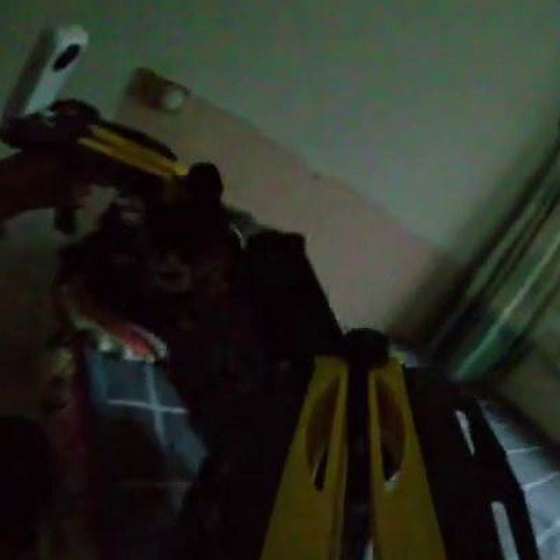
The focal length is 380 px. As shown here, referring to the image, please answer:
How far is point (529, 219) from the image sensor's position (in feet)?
7.701

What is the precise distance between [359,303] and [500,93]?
1682mm

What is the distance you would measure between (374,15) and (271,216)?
1.193 meters

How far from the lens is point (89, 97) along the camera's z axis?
1594mm

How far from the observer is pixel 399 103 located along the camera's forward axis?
199.4cm

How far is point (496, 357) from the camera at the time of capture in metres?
2.400

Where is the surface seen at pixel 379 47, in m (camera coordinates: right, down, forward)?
(0.448, -1.248, 1.835)

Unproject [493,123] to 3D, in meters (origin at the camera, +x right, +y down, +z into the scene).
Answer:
(1.321, -1.089, 2.192)

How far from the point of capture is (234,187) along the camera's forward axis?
194.7 centimetres

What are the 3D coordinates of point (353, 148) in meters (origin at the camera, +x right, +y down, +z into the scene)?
(0.368, -0.722, 2.035)

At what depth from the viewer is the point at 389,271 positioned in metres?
2.423

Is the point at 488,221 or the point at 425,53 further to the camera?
the point at 488,221

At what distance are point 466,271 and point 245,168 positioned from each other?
1748 mm

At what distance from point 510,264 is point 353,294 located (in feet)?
3.772

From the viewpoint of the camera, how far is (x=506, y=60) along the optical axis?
2020mm

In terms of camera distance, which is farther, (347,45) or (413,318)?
(413,318)

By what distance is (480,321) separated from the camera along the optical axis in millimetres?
2383

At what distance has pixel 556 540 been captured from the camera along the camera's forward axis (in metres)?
1.037

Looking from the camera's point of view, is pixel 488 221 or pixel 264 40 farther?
pixel 488 221

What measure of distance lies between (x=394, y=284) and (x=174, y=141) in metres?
1.585

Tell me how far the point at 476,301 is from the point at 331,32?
6.360ft
